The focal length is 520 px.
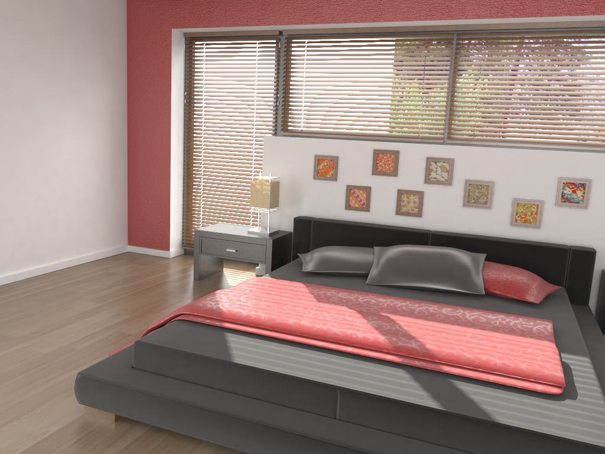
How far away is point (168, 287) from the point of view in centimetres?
408

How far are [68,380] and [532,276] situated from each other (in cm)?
265

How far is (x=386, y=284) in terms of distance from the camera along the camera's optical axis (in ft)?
10.7

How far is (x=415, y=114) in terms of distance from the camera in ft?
13.7

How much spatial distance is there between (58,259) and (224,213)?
58.5 inches

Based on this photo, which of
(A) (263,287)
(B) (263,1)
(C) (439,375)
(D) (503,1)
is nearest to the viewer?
(C) (439,375)

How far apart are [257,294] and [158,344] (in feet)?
2.35

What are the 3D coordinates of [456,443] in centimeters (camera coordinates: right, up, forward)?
(52, -73, 177)

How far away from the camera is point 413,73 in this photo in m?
4.14

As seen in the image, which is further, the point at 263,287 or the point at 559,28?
the point at 559,28

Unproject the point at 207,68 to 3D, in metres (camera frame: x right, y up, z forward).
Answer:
(-0.87, 1.45, 4.81)

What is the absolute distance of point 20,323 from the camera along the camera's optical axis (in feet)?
10.5

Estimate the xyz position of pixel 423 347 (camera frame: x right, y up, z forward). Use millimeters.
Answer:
(509, -504, 2197)

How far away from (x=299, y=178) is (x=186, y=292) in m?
1.29

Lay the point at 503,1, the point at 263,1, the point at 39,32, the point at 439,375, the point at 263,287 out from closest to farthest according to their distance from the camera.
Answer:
the point at 439,375
the point at 263,287
the point at 503,1
the point at 39,32
the point at 263,1

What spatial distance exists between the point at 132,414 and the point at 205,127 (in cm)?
335

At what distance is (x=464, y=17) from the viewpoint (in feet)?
12.4

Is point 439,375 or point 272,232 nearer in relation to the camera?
point 439,375

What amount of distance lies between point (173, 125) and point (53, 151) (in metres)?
1.08

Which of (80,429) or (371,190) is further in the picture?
(371,190)

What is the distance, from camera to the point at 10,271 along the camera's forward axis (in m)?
4.00

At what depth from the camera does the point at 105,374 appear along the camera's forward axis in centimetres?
218

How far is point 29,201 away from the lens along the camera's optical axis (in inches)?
161
